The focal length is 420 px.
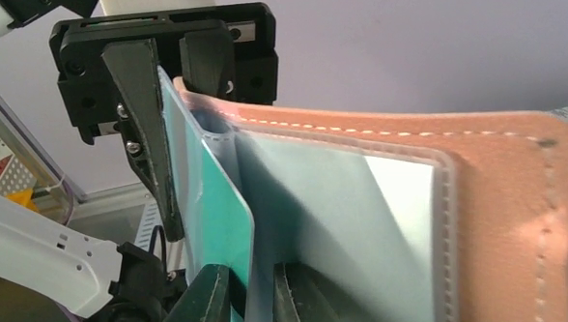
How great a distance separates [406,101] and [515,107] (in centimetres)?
17.3

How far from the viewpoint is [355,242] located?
0.243ft

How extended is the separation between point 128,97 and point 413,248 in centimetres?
11.9

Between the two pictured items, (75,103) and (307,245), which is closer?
(307,245)

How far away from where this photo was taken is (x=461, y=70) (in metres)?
0.625

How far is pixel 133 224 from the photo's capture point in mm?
693

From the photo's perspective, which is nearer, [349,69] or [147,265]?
[147,265]

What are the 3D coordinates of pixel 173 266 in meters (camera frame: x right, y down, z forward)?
(-0.163, 0.154, 0.606)

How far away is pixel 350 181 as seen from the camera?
0.231ft

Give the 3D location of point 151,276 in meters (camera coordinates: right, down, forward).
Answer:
(-0.145, 0.125, 0.446)

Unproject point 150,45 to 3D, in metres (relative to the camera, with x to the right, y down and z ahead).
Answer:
(-0.054, -0.046, 0.160)

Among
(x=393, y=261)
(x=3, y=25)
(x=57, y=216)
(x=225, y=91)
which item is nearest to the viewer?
(x=393, y=261)

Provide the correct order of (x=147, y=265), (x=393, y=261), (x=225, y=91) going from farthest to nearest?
(x=147, y=265) → (x=225, y=91) → (x=393, y=261)

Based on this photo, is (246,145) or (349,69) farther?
(349,69)

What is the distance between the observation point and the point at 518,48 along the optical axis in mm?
606

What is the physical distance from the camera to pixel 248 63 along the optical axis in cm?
19.5

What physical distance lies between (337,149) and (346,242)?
0.017 m

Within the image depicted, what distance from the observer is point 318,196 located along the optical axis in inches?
3.03

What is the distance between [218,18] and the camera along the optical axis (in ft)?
0.606

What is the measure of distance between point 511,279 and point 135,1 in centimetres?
17.1

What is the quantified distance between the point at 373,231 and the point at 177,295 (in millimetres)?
544

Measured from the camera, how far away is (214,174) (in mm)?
87

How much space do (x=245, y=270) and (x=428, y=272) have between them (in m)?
0.034
